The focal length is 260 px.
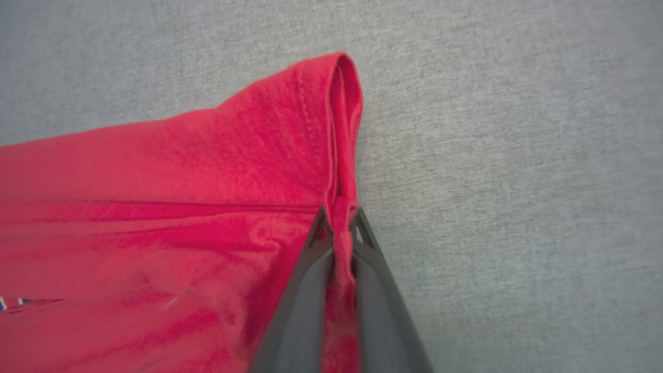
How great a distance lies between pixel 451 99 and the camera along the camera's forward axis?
0.110 metres

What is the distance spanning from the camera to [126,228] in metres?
0.125

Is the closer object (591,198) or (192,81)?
(591,198)

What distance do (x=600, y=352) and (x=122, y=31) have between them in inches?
11.11

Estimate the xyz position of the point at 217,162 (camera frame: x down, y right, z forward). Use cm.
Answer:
(-1.0, -5.1, 11.5)

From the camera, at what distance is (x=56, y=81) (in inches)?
5.65

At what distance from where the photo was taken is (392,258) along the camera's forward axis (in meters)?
0.110

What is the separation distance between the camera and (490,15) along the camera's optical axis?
11.0 centimetres

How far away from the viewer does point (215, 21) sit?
13.0 centimetres

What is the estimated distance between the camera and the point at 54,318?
0.419 feet

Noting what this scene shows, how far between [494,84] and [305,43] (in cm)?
8.8

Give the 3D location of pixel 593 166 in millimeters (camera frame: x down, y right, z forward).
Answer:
(-8, 110, 102)

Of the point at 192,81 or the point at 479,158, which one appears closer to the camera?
the point at 479,158

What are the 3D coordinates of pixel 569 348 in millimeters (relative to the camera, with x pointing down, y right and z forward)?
(68, 99, 100)

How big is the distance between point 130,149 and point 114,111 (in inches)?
1.28

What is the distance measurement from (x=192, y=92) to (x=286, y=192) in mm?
73

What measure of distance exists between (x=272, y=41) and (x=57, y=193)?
13.5 cm

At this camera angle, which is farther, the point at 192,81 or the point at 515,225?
the point at 192,81

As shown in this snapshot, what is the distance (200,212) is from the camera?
12.1 centimetres

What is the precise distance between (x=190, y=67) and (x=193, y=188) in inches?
2.52

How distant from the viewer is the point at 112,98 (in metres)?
0.135
